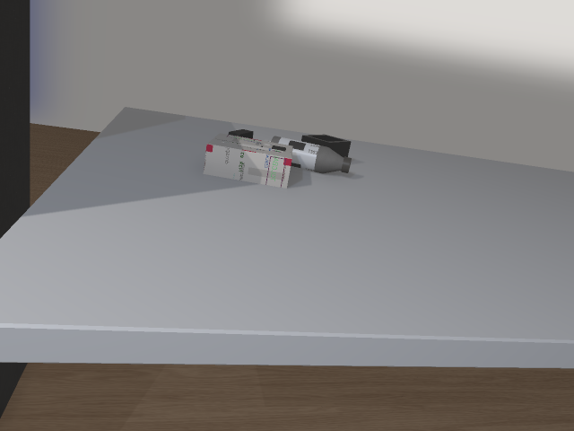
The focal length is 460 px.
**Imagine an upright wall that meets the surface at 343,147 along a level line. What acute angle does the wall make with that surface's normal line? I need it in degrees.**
90

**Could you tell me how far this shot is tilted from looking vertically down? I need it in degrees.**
72

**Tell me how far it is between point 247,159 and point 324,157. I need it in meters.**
0.190

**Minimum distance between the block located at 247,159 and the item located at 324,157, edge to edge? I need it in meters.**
0.026

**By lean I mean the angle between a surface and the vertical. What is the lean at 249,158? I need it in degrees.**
0

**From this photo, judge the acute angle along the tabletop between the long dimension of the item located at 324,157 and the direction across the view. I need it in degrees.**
14

